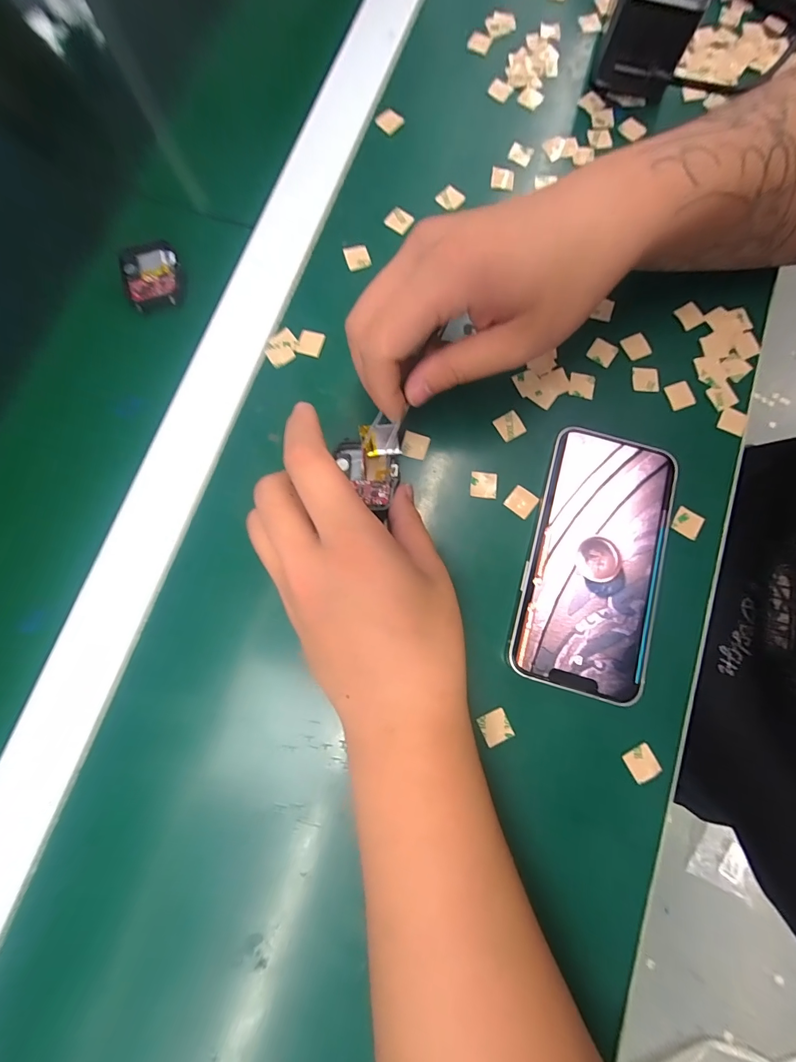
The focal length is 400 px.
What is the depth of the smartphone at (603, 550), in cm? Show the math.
Edge pixels: (618, 439), (572, 690)
True span across the line of sight ≈ 14.4 cm
Span in pixels = √((618 − 572)² + (690 − 439)²) = 255 px
Depth = focal length × true span / span in pixels = 400 × 14.4 / 255 = 22.6 cm
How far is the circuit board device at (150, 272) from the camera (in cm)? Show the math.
Edge pixels: (145, 245), (157, 306)
True span across the line of sight ≈ 4.1 cm
Span in pixels = √((157 − 145)² + (306 − 245)²) = 62 px
Depth = focal length × true span / span in pixels = 400 × 4.1 / 62 = 26.5 cm
